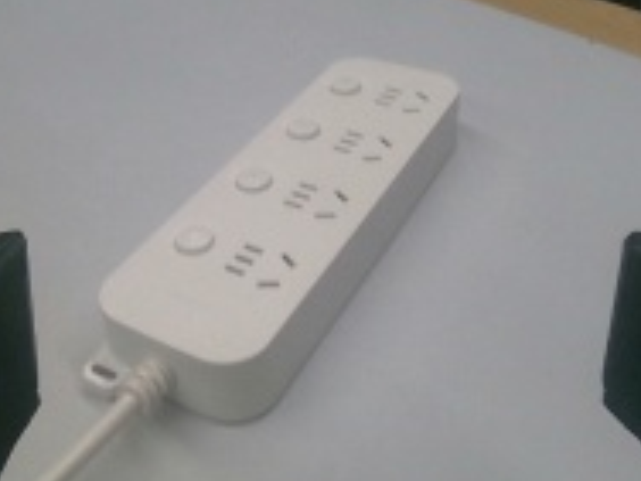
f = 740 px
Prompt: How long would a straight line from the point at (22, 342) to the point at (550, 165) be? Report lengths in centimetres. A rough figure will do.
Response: 32 centimetres.

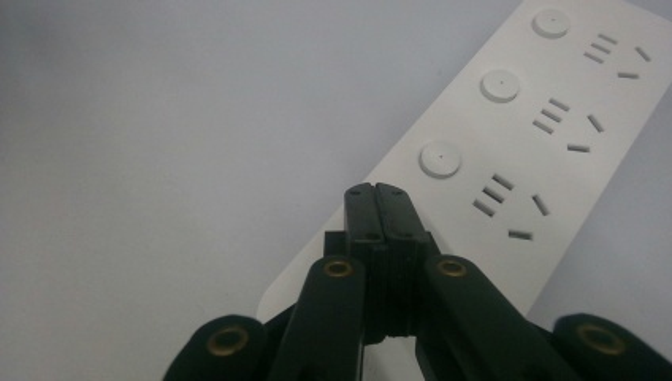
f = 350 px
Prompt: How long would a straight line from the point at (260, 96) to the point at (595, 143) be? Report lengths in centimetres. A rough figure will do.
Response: 15 centimetres.

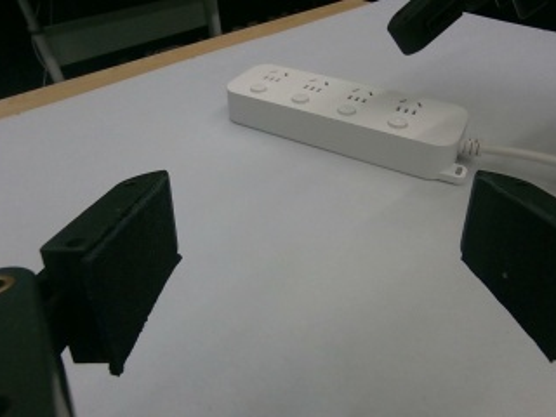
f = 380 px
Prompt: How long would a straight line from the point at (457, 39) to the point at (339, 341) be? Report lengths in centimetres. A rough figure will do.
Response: 48 centimetres.

